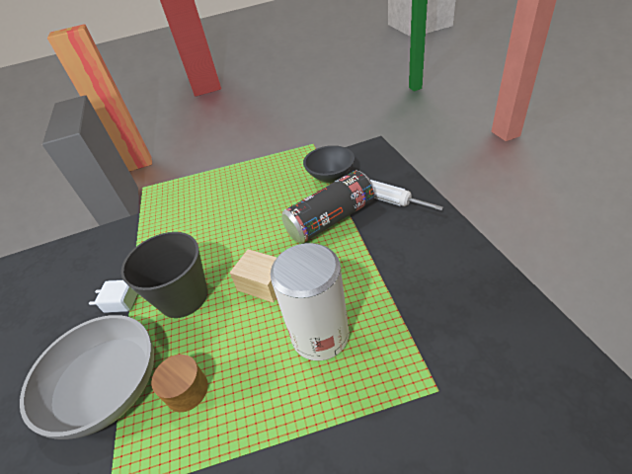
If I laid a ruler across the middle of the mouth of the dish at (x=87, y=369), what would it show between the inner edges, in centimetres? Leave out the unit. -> 12.9
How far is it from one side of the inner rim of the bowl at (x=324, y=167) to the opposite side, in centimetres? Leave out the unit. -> 7.5
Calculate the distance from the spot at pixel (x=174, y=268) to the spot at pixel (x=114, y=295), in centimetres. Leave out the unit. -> 7.9
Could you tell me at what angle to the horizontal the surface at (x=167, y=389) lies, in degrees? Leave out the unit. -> 0
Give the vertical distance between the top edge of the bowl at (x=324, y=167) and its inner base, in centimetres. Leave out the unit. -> 3.2
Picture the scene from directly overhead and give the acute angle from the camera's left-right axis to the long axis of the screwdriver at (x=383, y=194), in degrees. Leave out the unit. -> 34
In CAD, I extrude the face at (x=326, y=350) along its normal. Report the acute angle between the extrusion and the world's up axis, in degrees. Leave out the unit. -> 90
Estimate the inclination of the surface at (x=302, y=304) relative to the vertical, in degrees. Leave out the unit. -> 0
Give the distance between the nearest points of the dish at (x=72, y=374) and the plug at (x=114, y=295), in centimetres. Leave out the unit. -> 2.5
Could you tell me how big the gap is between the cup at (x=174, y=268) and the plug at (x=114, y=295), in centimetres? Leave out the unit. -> 3.0
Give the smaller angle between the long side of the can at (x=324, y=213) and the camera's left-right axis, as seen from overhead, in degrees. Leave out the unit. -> 36
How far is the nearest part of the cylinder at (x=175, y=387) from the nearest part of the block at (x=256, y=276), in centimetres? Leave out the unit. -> 11.0
